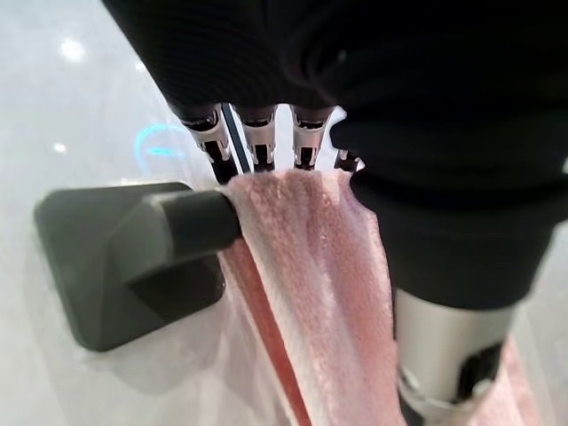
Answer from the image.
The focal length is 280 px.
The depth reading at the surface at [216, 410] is 15 cm.
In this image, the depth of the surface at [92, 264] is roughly 13 cm.
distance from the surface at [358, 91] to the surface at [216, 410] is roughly 16 cm
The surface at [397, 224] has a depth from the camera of 6 cm.
